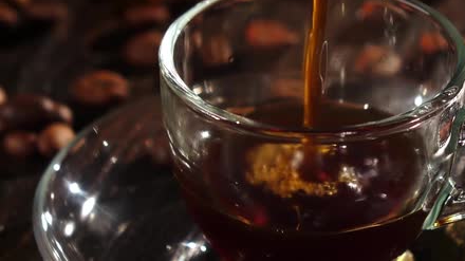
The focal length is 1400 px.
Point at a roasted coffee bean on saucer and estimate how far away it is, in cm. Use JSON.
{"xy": [100, 89], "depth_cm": 33.4}
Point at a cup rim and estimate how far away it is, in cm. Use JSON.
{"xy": [323, 133], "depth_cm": 23.9}
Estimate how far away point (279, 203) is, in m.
0.253
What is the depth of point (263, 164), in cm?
25.6
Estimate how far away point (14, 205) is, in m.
0.297
